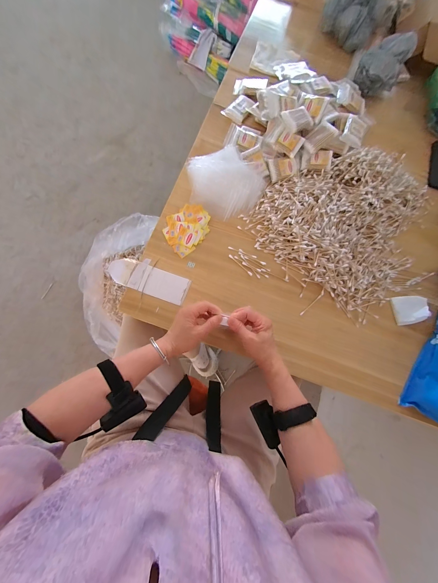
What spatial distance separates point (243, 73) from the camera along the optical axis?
0.617 m

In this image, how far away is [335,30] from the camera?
25.95 inches

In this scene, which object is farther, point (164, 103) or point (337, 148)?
point (164, 103)

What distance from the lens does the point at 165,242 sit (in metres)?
0.501

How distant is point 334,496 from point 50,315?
1185 mm

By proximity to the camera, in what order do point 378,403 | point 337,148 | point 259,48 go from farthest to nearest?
point 259,48 > point 337,148 > point 378,403

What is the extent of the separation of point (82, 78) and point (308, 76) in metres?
1.478

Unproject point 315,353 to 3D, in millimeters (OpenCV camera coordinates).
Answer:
(207, 133, 469)

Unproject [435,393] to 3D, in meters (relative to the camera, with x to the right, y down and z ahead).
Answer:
(0.422, 0.198, 0.428)

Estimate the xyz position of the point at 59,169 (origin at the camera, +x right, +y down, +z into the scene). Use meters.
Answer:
(-0.882, -0.673, 1.170)

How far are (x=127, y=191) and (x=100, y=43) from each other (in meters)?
1.076

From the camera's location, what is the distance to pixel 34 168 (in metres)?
1.195

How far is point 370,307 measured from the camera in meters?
0.503

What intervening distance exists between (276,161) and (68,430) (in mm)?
668

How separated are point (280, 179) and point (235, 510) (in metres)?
0.619

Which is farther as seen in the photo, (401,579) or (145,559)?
(401,579)

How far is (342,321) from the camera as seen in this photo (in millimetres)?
482

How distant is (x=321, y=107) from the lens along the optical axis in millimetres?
526

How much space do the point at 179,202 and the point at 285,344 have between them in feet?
1.369

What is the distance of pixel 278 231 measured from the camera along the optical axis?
1.677 ft

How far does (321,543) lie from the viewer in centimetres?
23.9

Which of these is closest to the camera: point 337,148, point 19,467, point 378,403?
point 19,467

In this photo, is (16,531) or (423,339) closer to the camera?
(16,531)
